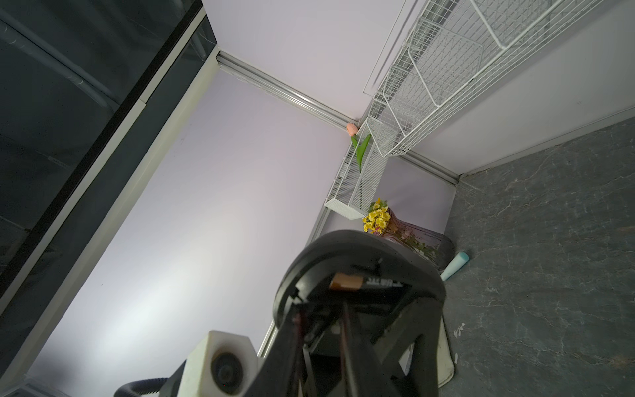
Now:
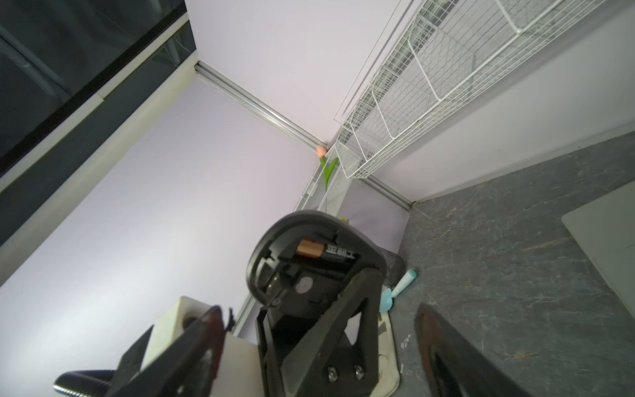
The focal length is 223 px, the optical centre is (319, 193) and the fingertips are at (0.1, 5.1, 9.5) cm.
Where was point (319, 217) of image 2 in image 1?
[355, 245]
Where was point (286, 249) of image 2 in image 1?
[316, 288]
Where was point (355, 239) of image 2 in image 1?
[403, 265]
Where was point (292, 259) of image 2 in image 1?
[325, 296]
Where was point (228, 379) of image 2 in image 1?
out of view
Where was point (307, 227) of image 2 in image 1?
[340, 260]
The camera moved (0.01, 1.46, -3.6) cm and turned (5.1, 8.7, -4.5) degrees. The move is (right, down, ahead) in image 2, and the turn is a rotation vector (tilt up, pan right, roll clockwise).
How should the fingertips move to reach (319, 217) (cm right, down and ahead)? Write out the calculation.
Match in image 1: (355, 245)
Lens distortion: small
Without the rotation = (355, 245) rotated by (-5.1, -8.7, 4.5) degrees = (316, 267)
Shift in y = 267 − 217 = 50 px
Pixels from centre = 267 − 193 = 74 px
Depth = (focal length × move down − pixels from centre × move ahead) ÷ shift = (223 × 1.46 − 74 × (-3.6)) ÷ 50 = (325.58 − (-266.4)) ÷ 50 = 591.98 ÷ 50 = 11.8 cm
Right of the camera = (x − centre x) × depth ÷ focal length = (319 − 319) × 11.8 ÷ 223 = 0.0 cm
Down from the camera = (y − centre y) × depth ÷ focal length = (217 − 193) × 11.8 ÷ 223 = 1.3 cm
From the fingertips = (right, down, depth) − fingertips = (0.0, 1.3, 11.8) − (0.1, 5.1, 9.5) = (-0.1, -3.8, 2.3) cm
Between the fingers? no
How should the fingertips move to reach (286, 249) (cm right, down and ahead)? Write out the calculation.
Match in image 1: (316, 288)
Lens distortion: small
Without the rotation = (316, 288) rotated by (-5.1, -8.7, 4.5) degrees = (272, 312)
Shift in y = 312 − 249 = 63 px
Pixels from centre = 312 − 193 = 119 px
Depth = (focal length × move down − pixels from centre × move ahead) ÷ shift = (223 × 1.46 − 119 × (-3.6)) ÷ 63 = (325.58 − (-428.4)) ÷ 63 = 753.98 ÷ 63 = 12.0 cm
Right of the camera ≈ -1.8 cm
Down from the camera ≈ 2.8 cm
From the fingertips = (right, down, depth) − fingertips = (-1.8, 2.8, 12.0) − (0.1, 5.1, 9.5) = (-1.9, -2.3, 2.5) cm
Between the fingers? no
